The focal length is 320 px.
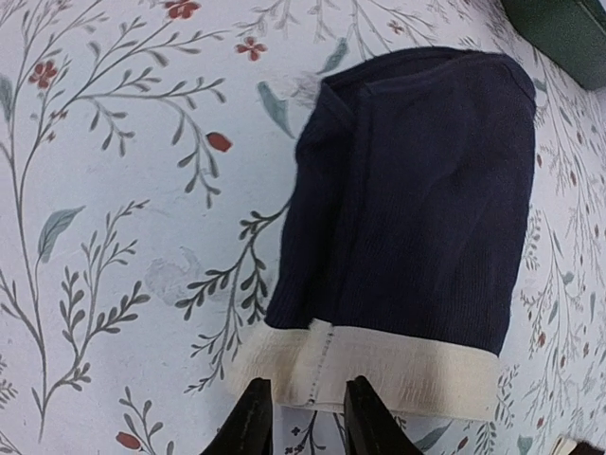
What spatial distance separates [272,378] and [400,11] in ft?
0.760

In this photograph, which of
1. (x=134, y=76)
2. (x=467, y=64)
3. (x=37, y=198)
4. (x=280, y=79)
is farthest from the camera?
(x=467, y=64)

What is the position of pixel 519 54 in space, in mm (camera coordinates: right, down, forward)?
(213, -169, 240)

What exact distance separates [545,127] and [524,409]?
0.242 metres

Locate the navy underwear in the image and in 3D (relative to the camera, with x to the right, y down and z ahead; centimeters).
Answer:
(417,209), at (4.8, -0.6, 13.3)

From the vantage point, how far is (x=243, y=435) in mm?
64

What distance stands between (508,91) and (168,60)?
8.29 inches

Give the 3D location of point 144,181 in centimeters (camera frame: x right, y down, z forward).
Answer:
(-6.4, -1.7, 11.8)

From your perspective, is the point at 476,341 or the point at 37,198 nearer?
the point at 37,198

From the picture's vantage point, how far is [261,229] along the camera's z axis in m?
0.131

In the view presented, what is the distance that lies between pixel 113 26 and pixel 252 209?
0.119 metres

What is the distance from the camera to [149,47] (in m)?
0.125

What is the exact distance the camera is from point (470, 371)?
0.411 feet

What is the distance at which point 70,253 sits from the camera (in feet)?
0.339

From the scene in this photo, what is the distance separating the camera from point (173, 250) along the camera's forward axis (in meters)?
0.118

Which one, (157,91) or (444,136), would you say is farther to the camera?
(444,136)

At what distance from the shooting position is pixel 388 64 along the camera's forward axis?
163mm

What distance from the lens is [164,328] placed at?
11.2cm
